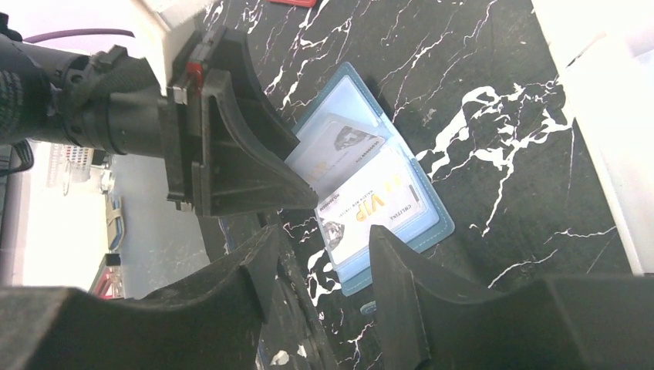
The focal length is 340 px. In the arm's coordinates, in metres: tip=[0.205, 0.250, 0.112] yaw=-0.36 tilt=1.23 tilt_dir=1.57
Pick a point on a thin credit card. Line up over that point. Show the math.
Thin credit card: at (375, 200)
Going straight down, the gripper lands at: (428, 238)
Gap right in the picture ≈ -0.037 m
Gap up in the picture ≈ 0.029 m
Picture right, in the arm's axes = (cos(yaw), sin(yaw)) = (cos(-0.36), sin(-0.36)) = (0.936, -0.352)
Picture up, in the arm's axes = (-sin(yaw), cos(yaw)) = (0.352, 0.936)
Move = gap right * picture right + gap up * picture up = -0.037 * (0.936, -0.352) + 0.029 * (0.352, 0.936) = (-0.024, 0.040) m
Goal = tip + move = (0.205, 0.250) + (-0.024, 0.040) = (0.181, 0.290) m
Distance to move = sqrt((-0.024)^2 + 0.040^2) = 0.047 m
Lined up before the move (within 0.02 m)? 0.047 >= 0.02, so no
